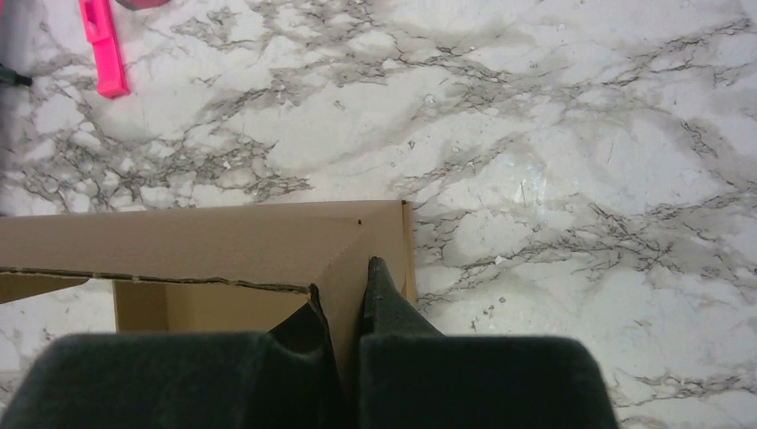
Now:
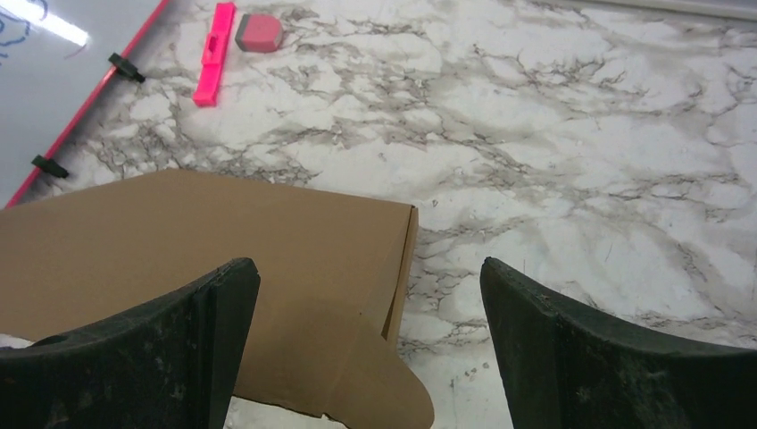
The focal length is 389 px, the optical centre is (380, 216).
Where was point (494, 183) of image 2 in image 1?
[472, 104]
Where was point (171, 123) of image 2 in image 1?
[89, 127]
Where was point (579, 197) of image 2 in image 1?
[570, 95]
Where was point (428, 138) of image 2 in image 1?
[385, 67]
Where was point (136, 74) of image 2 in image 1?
[18, 78]
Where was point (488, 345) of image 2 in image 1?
[501, 280]
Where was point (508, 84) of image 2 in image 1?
out of view
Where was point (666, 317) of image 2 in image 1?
[677, 207]
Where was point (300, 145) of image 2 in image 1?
[243, 115]
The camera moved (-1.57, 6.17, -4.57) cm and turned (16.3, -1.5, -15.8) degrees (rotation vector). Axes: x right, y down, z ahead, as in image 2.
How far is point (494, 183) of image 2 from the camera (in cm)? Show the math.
Match in image 1: (472, 104)
Lens distortion: small
Without the rotation = (472, 104) rotated by (-16.3, 1.5, 15.8) degrees = (491, 246)
Shift in y = 246 − 183 = 63 px
Pixels from centre = 246 − 216 = 30 px
Depth = (focal length × move down − pixels from centre × move ahead) ÷ shift = (389 × 6.17 − 30 × (-4.57)) ÷ 63 = (2400.13 − (-137.1)) ÷ 63 = 2537.23 ÷ 63 = 40.3 cm
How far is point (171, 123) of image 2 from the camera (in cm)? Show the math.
Match in image 1: (89, 127)
Lens distortion: small
Without the rotation = (89, 127) rotated by (-16.3, 1.5, 15.8) degrees = (136, 169)
Shift in y = 169 − 123 = 46 px
Pixels from centre = 169 − 216 = -47 px
Depth = (focal length × move down − pixels from centre × move ahead) ÷ shift = (389 × 6.17 − (-47) × (-4.57)) ÷ 46 = (2400.13 − 214.79) ÷ 46 = 2185.34 ÷ 46 = 47.5 cm
